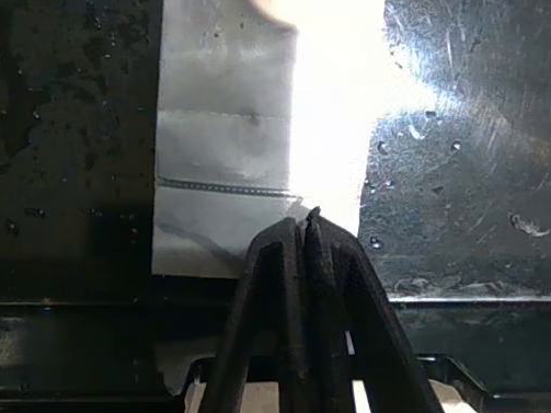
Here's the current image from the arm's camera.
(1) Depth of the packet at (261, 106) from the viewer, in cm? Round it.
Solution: 14 cm
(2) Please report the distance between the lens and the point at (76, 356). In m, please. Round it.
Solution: 0.12 m
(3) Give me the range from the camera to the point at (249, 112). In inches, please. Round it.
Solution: 5 in
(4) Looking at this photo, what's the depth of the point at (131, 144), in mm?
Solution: 139 mm
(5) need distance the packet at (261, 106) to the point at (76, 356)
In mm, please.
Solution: 58 mm
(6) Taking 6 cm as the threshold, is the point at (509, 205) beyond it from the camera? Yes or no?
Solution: yes
